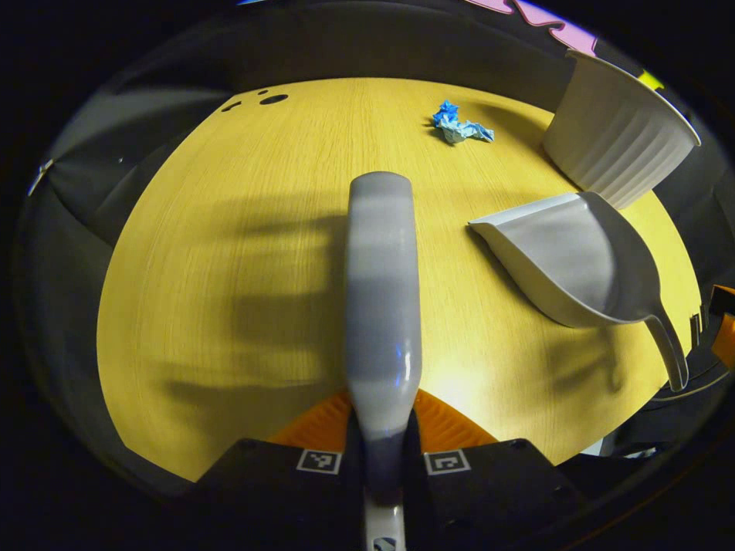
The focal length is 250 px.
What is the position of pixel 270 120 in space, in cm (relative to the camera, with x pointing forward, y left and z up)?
(26.6, 14.2, 25.1)

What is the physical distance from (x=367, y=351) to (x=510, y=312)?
122 mm

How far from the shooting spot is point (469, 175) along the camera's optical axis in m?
0.216

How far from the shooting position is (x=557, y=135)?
0.657ft

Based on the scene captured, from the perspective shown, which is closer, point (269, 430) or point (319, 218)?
point (269, 430)

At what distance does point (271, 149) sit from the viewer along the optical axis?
0.231 metres

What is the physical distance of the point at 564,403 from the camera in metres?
0.124

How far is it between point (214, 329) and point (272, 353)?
5.1cm

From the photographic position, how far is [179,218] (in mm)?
192

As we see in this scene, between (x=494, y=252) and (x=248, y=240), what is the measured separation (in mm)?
194

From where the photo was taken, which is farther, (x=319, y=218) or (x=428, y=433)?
(x=319, y=218)

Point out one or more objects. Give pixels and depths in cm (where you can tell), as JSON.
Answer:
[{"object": "broom", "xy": [382, 305], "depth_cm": 10.5}, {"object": "desktop", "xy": [237, 305], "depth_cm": 15.8}, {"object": "dustpan", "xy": [569, 259], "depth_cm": 17.4}, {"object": "garbage bin", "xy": [615, 140]}]

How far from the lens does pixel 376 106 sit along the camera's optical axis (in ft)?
0.912

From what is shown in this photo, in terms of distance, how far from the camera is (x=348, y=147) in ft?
0.755

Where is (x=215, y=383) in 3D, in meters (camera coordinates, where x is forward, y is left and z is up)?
(0.133, 0.109, -0.085)

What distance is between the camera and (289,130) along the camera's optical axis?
249 mm

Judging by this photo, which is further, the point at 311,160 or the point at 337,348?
the point at 311,160

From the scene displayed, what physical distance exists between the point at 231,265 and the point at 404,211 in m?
0.136
